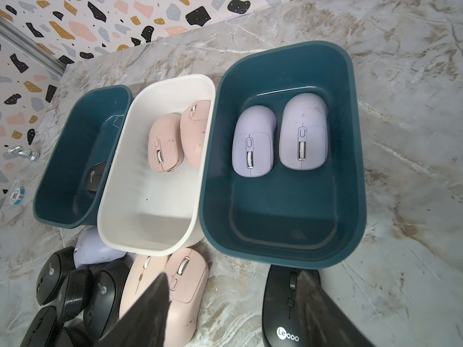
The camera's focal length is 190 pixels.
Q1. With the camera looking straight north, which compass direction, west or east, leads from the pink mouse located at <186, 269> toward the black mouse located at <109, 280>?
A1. West.

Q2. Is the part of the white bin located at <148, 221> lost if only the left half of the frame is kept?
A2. No.

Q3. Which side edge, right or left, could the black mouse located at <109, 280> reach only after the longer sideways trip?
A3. Right.

